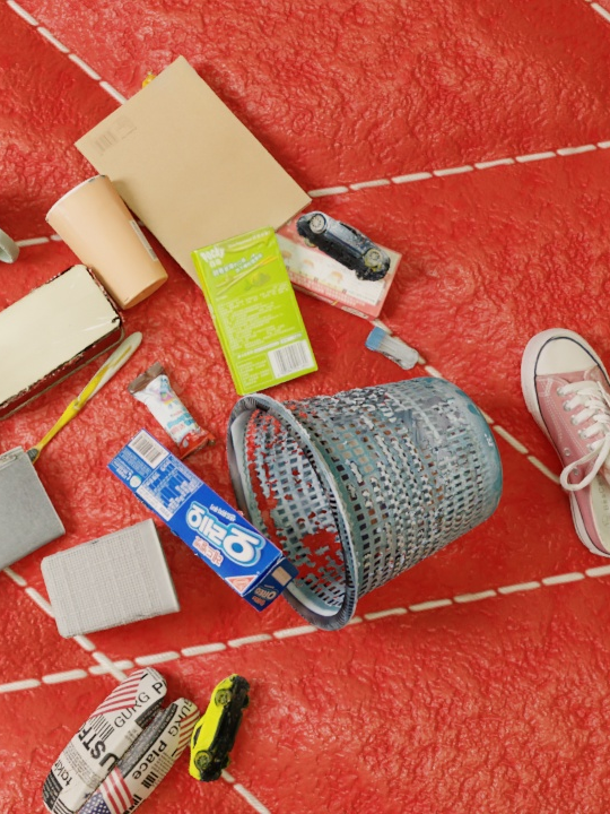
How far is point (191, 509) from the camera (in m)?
0.95
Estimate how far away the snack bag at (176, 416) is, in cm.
105.5
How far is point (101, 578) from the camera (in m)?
0.95
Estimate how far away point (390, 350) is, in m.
1.07
